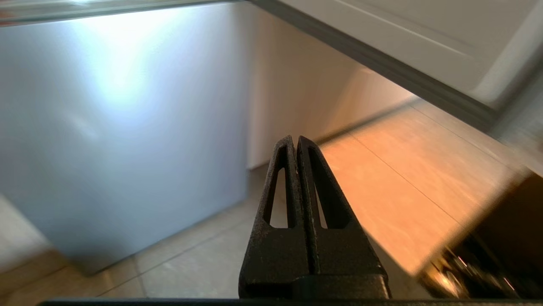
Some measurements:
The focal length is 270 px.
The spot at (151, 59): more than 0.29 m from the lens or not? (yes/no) yes
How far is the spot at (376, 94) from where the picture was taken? about 1.340 m
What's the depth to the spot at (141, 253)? about 0.968 m
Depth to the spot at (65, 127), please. about 0.555 m
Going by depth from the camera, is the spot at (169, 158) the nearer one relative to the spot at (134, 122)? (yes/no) no
